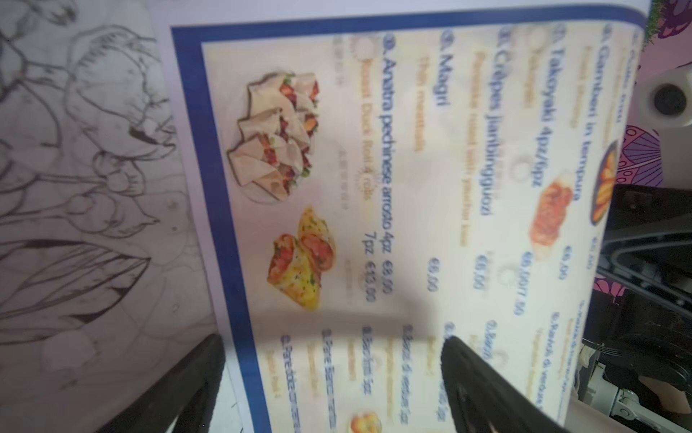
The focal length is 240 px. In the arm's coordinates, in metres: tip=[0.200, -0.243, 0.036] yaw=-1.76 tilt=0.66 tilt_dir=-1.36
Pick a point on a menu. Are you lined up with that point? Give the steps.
Menu: at (337, 187)
Going straight down, the gripper lands at: (323, 336)
Error right in the image ≈ 0.004 m
Error up in the image ≈ 0.059 m
Image right, in the arm's axes = (cos(yaw), sin(yaw)) = (cos(-1.76), sin(-1.76)) = (-0.188, -0.982)
Image up, in the arm's axes = (-sin(yaw), cos(yaw)) = (0.982, -0.188)
Move = error right × image right + error up × image up = 0.004 × (-0.188, -0.982) + 0.059 × (0.982, -0.188) = (0.057, -0.015) m
Goal = tip + move = (0.200, -0.243) + (0.057, -0.015) = (0.257, -0.258) m
Length of the move = √(0.057² + (-0.015)²) = 0.059 m
Lined up (within 0.02 m)? 0.059 ≥ 0.02, so no
